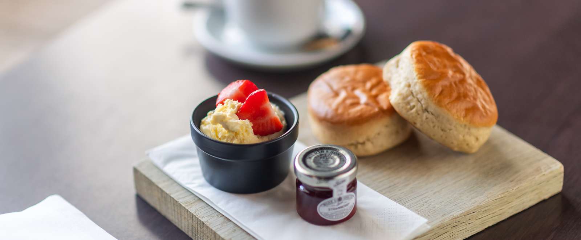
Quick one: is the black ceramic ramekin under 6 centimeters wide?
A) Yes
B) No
B) No
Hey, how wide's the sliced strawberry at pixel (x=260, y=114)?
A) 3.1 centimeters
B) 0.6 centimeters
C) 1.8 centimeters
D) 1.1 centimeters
A) 3.1 centimeters
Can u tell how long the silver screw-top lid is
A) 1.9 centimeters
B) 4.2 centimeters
B) 4.2 centimeters
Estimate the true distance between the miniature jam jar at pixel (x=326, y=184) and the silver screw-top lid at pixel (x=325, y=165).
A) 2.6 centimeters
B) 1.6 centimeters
B) 1.6 centimeters
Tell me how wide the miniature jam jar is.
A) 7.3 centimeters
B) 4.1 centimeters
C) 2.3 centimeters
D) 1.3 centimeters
B) 4.1 centimeters
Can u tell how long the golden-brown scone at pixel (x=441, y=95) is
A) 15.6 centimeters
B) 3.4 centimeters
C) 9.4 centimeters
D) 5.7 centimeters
C) 9.4 centimeters
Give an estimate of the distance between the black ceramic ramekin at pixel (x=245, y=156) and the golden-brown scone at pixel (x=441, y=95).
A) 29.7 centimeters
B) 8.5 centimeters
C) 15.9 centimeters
C) 15.9 centimeters
